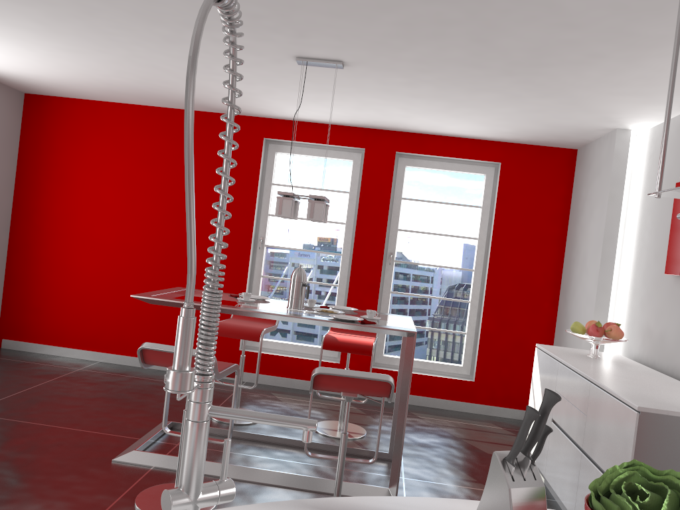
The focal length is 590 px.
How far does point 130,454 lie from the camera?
11.7ft

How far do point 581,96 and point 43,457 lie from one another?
13.2ft

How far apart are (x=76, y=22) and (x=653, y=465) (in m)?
3.94

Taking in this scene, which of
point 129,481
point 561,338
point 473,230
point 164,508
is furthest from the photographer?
point 473,230

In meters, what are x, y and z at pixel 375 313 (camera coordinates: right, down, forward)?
(0.22, 0.37, 3.68)

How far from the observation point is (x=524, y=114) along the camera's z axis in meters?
4.51

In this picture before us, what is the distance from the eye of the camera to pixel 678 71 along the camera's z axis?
3.22m

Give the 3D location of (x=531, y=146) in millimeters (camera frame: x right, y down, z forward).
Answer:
(1813, -1027, 5572)

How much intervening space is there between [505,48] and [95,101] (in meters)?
4.34

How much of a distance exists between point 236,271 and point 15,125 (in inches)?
105

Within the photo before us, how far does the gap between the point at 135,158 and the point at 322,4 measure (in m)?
3.58

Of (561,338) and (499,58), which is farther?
(561,338)

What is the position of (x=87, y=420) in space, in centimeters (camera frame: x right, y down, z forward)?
(-179, 117, 417)

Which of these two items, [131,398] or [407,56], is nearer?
[407,56]

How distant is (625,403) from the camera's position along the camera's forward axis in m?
2.79

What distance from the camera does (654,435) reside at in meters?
2.62

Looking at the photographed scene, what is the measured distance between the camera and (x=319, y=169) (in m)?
5.86

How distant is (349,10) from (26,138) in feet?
14.6

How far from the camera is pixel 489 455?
443 centimetres

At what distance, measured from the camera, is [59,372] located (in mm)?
5320

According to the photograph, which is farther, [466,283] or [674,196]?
[466,283]

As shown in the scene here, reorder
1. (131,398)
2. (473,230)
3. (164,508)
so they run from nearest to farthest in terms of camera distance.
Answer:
(164,508) → (131,398) → (473,230)

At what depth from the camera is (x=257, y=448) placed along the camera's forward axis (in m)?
4.01
